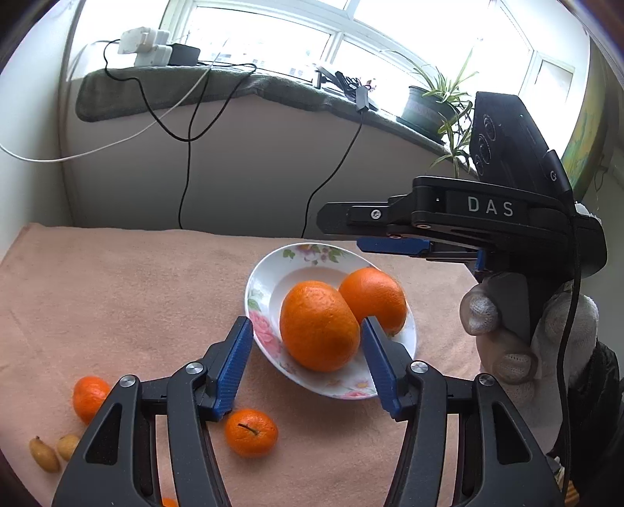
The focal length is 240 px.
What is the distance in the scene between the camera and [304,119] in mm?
341

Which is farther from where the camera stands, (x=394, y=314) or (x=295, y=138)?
(x=295, y=138)

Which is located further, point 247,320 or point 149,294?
point 149,294

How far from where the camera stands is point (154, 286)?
202 mm

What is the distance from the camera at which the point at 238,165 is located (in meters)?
0.361

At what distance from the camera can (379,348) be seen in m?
0.091

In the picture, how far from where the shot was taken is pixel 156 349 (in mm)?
163

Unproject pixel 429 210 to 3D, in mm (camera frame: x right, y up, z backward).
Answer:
(45, 18, -79)

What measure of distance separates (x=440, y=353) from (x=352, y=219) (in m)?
0.245

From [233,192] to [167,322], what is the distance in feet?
0.887

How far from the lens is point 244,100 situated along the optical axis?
0.954ft

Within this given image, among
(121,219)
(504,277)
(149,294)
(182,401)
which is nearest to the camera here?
(182,401)

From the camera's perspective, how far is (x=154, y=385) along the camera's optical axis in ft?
0.215

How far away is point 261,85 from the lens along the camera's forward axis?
0.905ft

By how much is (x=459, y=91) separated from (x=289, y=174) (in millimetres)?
506

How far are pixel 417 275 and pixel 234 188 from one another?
340mm

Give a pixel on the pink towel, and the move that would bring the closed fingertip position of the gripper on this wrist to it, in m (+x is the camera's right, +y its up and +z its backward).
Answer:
[137,296], offset (-0.164, -0.001, -0.056)

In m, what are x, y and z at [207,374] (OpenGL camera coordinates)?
(-0.036, -0.041, -0.073)
